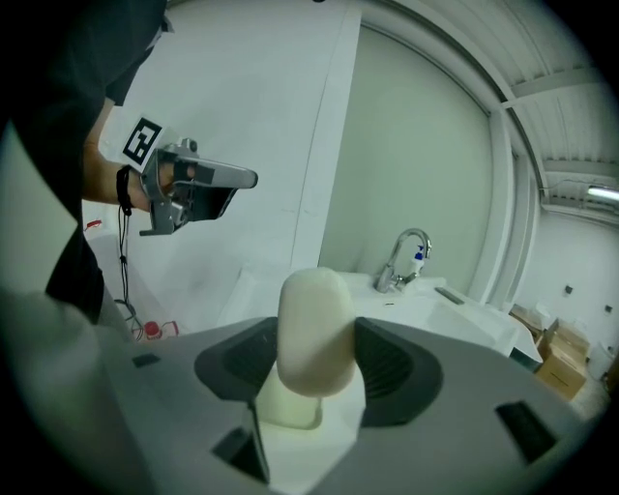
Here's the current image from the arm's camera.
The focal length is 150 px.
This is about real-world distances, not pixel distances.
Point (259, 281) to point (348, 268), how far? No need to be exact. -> around 433 millimeters
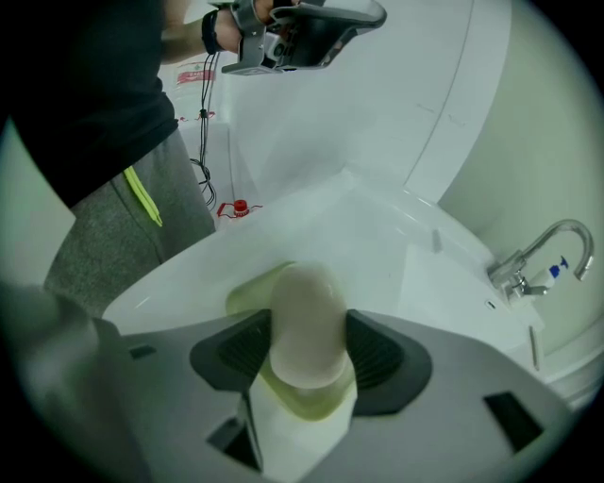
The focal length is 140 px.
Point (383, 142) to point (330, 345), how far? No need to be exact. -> around 415 millimeters
